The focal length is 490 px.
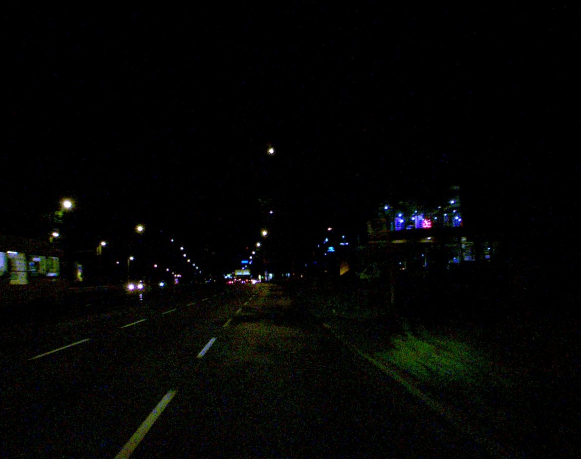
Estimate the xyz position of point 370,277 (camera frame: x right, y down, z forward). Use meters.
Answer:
(8.70, 5.25, 54.36)

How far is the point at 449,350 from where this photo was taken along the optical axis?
6.85m

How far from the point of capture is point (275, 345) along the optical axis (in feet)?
36.4

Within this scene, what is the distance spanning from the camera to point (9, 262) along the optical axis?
21649 millimetres

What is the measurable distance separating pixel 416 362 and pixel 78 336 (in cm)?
940

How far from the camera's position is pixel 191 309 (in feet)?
78.6

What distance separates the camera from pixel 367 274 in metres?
54.2

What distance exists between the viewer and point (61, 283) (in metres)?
27.0

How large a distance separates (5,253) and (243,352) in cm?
1686

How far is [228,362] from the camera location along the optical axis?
862 centimetres

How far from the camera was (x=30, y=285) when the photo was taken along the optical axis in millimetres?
23432

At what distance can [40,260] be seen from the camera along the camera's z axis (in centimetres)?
2748

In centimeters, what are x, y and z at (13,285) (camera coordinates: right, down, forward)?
(-1291, 253, 2188)

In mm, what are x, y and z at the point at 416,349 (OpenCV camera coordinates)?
(1942, 1838, 7642)

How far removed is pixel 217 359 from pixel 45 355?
12.1 ft
